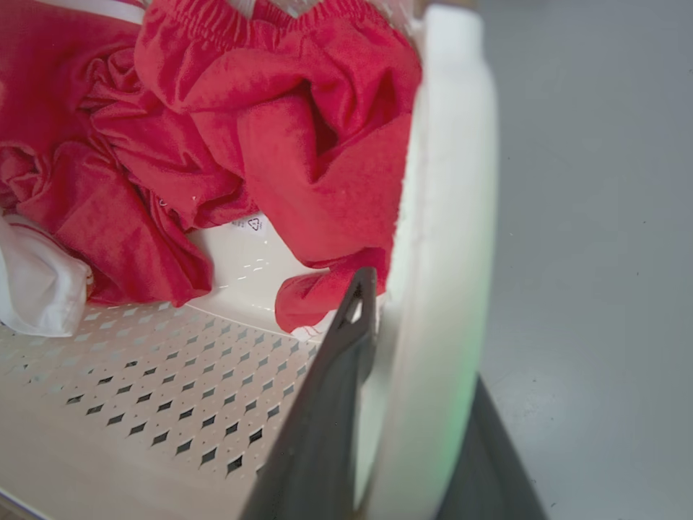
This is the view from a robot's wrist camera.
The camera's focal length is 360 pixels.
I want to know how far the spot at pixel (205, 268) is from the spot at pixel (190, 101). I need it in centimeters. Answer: 12.5 cm
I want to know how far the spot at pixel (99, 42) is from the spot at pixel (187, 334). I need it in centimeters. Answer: 19.2 cm
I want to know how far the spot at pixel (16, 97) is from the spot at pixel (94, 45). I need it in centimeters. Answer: 5.4 cm
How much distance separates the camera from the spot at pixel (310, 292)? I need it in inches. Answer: 9.0 in
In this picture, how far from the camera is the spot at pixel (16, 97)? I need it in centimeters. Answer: 21.8 cm
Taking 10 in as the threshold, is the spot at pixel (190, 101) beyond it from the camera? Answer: no
